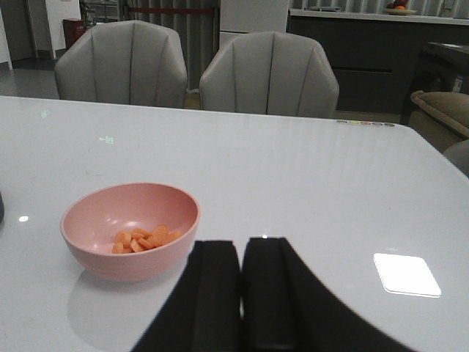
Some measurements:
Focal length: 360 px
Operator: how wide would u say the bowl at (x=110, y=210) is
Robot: ~4.8 inches.
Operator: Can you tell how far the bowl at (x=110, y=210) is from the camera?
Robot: ~16.1 inches.
